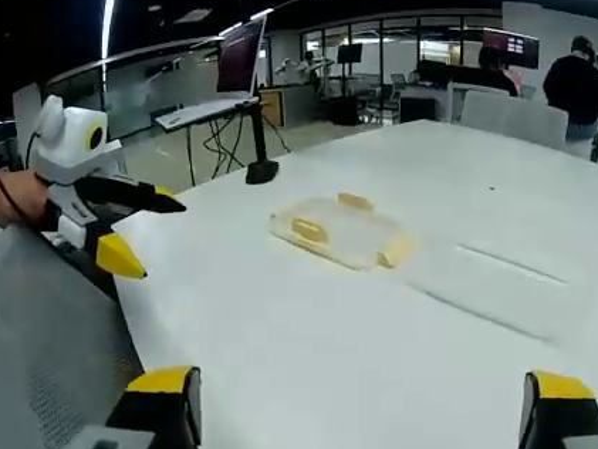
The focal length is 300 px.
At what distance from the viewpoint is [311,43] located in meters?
5.45

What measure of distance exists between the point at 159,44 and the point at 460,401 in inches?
260.16

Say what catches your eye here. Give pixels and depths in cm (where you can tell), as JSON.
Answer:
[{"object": "tub", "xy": [497, 284], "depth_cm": 26.3}, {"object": "stand", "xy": [256, 107]}]

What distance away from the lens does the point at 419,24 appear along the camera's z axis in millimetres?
4119

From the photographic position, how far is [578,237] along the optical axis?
0.30 metres

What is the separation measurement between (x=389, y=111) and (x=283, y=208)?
4.97m

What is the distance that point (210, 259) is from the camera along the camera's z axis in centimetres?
38.0

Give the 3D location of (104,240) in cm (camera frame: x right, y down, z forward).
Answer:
(-16.4, 1.2, 21.1)

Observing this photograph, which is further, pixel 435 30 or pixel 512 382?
pixel 435 30

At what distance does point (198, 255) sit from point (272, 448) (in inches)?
11.03

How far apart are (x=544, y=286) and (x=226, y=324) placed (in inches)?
13.49

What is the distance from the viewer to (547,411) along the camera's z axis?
0.05 metres

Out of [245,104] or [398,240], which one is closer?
[398,240]

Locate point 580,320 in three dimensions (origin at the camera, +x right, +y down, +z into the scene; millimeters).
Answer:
(274, 99, 188)

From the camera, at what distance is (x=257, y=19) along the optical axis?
706 mm

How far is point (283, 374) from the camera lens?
0.22 meters

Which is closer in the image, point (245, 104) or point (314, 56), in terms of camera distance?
point (245, 104)

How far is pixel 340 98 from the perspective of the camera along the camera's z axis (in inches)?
192.97
